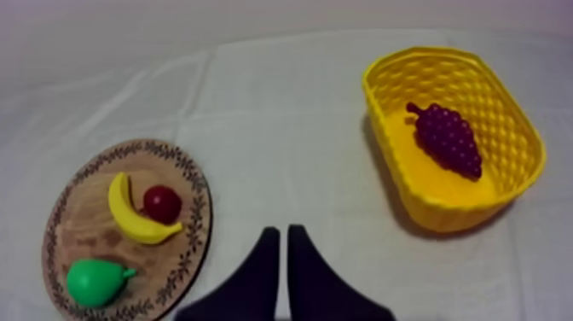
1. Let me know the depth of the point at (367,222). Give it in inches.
15.1in.
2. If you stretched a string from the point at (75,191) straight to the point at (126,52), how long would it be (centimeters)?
33.8cm.
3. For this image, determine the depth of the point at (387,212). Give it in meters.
0.387m.
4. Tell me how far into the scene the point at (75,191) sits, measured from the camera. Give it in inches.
18.3in.
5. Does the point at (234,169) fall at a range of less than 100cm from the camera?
Yes.
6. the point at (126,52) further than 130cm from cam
No.
